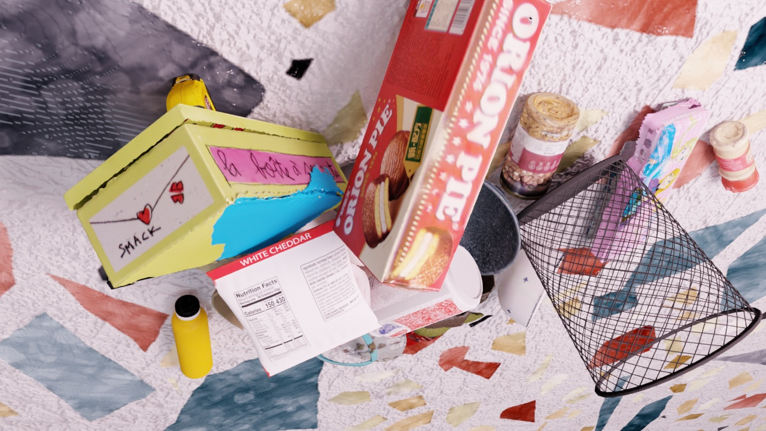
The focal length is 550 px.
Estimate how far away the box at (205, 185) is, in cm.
46.1
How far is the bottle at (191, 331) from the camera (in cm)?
70.9
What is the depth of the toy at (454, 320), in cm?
73.0
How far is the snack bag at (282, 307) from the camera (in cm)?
53.9
